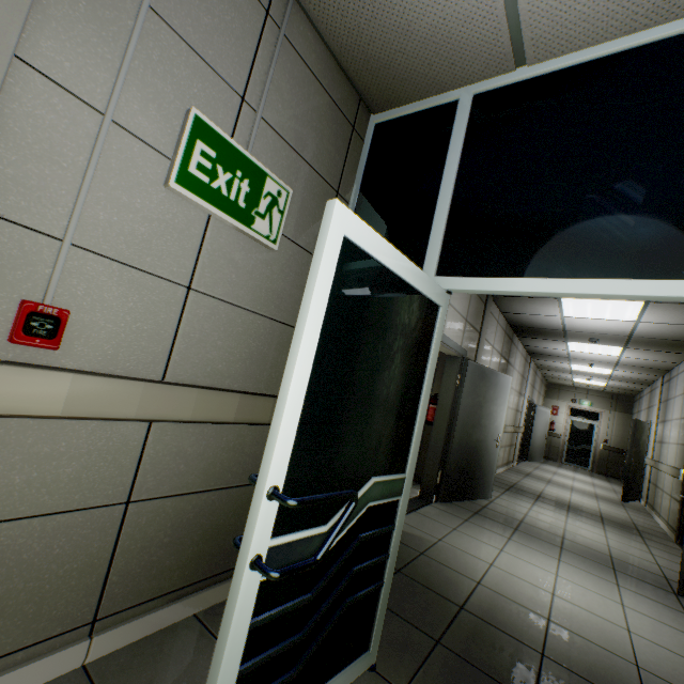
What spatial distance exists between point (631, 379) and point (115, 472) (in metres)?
13.0

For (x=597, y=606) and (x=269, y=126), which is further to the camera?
(x=597, y=606)

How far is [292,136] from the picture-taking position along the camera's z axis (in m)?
1.96

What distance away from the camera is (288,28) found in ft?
6.04

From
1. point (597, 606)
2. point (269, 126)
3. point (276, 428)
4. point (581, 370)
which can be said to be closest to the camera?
point (276, 428)

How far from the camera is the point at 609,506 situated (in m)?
7.50

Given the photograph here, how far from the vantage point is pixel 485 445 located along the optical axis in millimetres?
5371

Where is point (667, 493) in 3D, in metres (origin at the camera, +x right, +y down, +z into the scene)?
(6.32, 2.94, 6.64)

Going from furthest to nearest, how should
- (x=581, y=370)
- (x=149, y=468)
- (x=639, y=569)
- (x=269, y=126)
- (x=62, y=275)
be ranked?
(x=581, y=370) > (x=639, y=569) > (x=269, y=126) > (x=149, y=468) > (x=62, y=275)

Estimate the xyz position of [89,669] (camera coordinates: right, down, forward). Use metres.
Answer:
(-1.03, 1.33, 1.39)

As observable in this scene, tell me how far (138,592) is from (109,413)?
0.90m

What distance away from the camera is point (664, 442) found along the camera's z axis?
7.51m

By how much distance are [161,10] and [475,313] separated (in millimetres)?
4849

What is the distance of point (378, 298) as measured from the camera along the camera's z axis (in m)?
1.47

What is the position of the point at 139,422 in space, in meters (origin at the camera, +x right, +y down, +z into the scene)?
(-0.88, 0.35, 1.48)

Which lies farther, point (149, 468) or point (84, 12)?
point (149, 468)

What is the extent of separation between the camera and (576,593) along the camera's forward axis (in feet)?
9.96

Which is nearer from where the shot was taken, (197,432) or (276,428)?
(276,428)

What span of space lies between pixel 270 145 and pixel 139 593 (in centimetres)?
230

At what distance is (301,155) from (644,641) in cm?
418

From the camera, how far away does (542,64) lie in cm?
186

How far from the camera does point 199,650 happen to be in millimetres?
1592

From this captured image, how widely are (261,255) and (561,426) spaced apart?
657 inches
